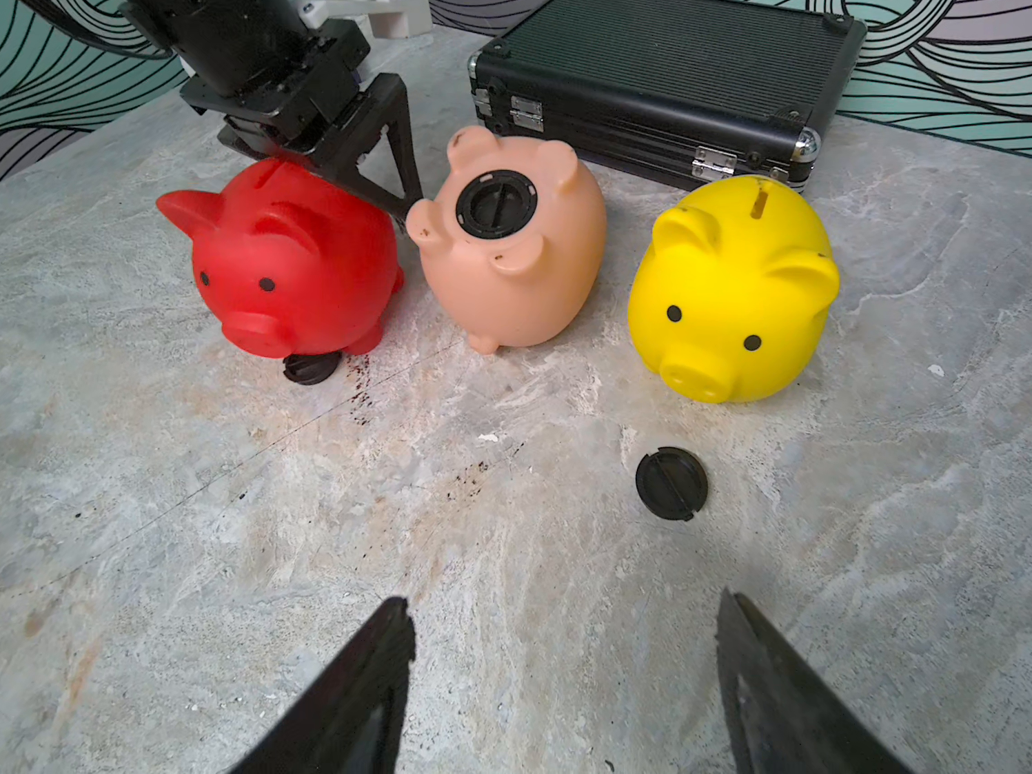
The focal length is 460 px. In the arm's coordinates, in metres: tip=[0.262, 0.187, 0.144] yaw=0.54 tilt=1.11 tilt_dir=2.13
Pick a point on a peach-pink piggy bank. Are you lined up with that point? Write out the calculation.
Peach-pink piggy bank: pixel (507, 235)
Where the gripper would land, going straight down: (566, 682)
Error right in the image ≈ -0.028 m
Error up in the image ≈ 0.172 m
Image right, in the arm's axes = (cos(yaw), sin(yaw)) = (cos(0.54), sin(0.54)) = (0.858, 0.514)
Image up, in the arm's axes = (-sin(yaw), cos(yaw)) = (-0.514, 0.858)
Move = error right × image right + error up × image up = -0.028 × (0.858, 0.514) + 0.172 × (-0.514, 0.858) = (-0.112, 0.133) m
New position = tip + move = (0.262, 0.187) + (-0.112, 0.133) = (0.150, 0.320) m
Length of the move = √((-0.112)² + 0.133²) = 0.174 m
Lined up (within 0.02 m)? 0.174 ≥ 0.02, so no
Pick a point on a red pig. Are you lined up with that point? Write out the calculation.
Red pig: pixel (295, 258)
Where the gripper would land, going straight down: (566, 682)
Error right in the image ≈ -0.143 m
Error up in the image ≈ 0.171 m
Image right, in the arm's axes = (cos(yaw), sin(yaw)) = (cos(0.54), sin(0.54)) = (0.858, 0.514)
Image up, in the arm's axes = (-sin(yaw), cos(yaw)) = (-0.514, 0.858)
Move = error right × image right + error up × image up = -0.143 × (0.858, 0.514) + 0.171 × (-0.514, 0.858) = (-0.211, 0.073) m
New position = tip + move = (0.262, 0.187) + (-0.211, 0.073) = (0.051, 0.260) m
Length of the move = √((-0.211)² + 0.073²) = 0.223 m
Lined up (within 0.02 m)? 0.223 ≥ 0.02, so no
